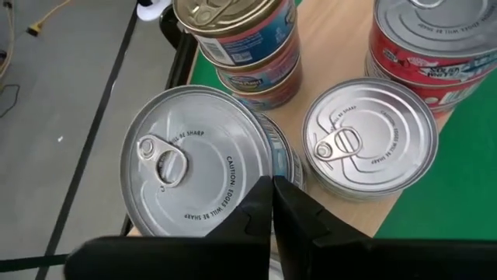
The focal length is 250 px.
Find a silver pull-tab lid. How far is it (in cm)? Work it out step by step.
Position in the image: (154, 148)
Edge pixels: (141, 137), (182, 178)
Size in pixels = √((182 - 141)² + (178 - 137)²) = 58 px
True size ≈ 3.1 cm
Distance from the camera = focal length × true size / size in pixels = 250 × 3.1 / 58 = 13.4 cm
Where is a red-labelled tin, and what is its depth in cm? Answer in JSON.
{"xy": [433, 35], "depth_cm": 14.6}
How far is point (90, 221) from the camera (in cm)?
143.9
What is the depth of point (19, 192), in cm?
167.7
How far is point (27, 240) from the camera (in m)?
1.53
